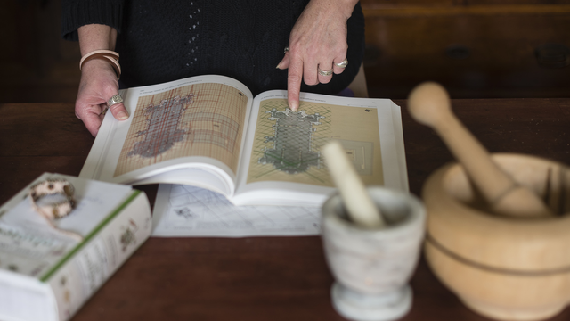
**Question:** How far does the wooden pestle at pixel <472, 155> lie from the point of view of this shot?
**Answer:** Roughly 0.730 m from the viewpoint.

**Question:** What distance is the paper sheet under book at pixel <225, 216> from the camera at?
**Answer:** Depth: 0.876 m.

**Question:** Now determine: point <152, 23> or the open book at pixel <246, 143>, which is farther from the camera?
**Answer:** Point <152, 23>, by depth.

**Question:** The book page at pixel <304, 141> from the open book at pixel <246, 143>, distance?
**Answer:** About 0.079 m apart.

**Question:** Depth reading at point <250, 130>?
**Answer:** Point <250, 130> sits about 0.999 m away.

**Question:** Kindly provide the distance between the wooden pestle at pixel <472, 155> and the paper sheet under book at pixel <225, 216>.
**Answer:** Looks like 0.309 m.

**Question:** Give me the depth of the book page at pixel <304, 141>.
**Answer:** The camera is 0.975 m from the book page at pixel <304, 141>.

